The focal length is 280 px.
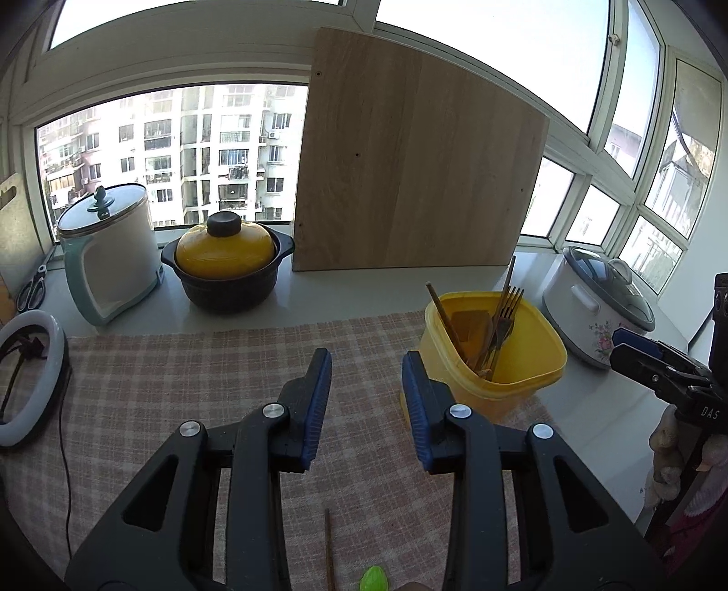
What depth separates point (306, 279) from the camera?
46.9 centimetres

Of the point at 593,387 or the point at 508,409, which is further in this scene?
the point at 593,387

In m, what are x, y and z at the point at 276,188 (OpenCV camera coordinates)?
(-0.176, -0.197, 0.517)

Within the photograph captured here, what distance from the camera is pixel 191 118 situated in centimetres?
36.3

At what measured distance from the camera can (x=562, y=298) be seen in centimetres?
44.7

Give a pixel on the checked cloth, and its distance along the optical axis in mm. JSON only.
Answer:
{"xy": [182, 387], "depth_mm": 259}

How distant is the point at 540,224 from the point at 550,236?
0.089 metres

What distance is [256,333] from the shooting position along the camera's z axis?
0.351m

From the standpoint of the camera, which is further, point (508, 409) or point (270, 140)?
point (270, 140)

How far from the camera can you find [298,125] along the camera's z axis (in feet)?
1.476

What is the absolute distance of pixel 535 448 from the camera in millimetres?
57

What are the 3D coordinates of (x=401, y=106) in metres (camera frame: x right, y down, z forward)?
(0.058, -0.291, 0.381)

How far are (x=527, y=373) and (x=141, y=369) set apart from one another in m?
0.460

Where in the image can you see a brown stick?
[329,546]

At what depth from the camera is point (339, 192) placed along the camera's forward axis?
0.432 m

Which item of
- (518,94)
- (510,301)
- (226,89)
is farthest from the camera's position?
(518,94)

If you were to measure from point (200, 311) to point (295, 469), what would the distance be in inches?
14.44

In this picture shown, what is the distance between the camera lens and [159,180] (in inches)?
15.92

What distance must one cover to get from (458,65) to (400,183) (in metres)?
0.264
